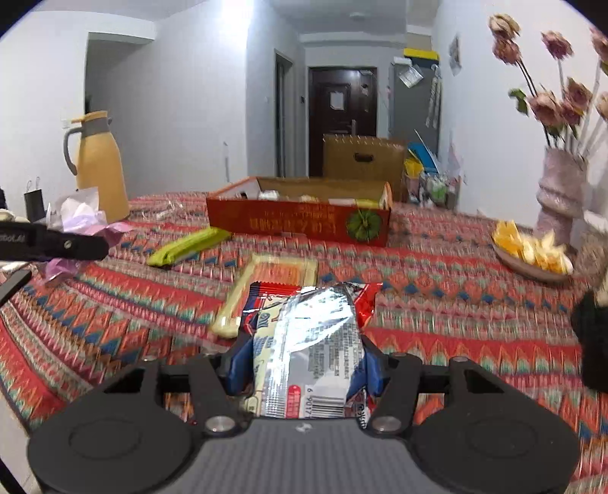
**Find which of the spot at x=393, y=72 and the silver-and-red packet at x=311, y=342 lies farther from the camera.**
The spot at x=393, y=72, it's more distant.

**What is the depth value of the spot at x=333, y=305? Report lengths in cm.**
Its depth is about 12.8 centimeters.

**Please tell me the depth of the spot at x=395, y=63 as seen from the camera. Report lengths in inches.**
89.4 inches from the camera.

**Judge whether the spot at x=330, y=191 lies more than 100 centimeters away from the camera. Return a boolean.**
false

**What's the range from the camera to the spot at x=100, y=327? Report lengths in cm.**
About 26.1 centimeters from the camera.

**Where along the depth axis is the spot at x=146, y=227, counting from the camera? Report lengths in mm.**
That's 560 millimeters.

